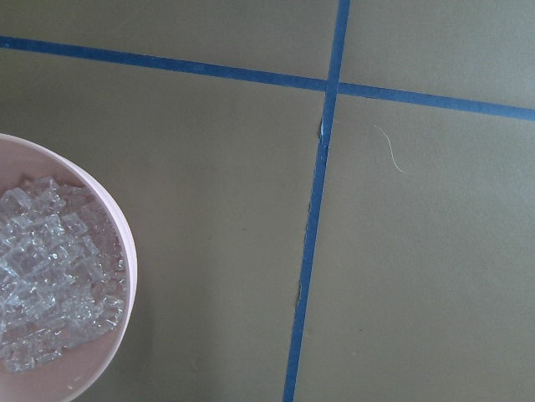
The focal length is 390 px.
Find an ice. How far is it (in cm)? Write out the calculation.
Pixel: (63, 284)
Edges: (63, 184), (63, 353)
Span in the image = 353 - 184 = 169 px
Actual span ≈ 14.0 cm
Distance = focal length * actual span / span in the image = 390 * 14.0 / 169 = 32.3 cm
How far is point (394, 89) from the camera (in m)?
0.350
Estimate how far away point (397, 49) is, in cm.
34.7
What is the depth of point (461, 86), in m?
0.352
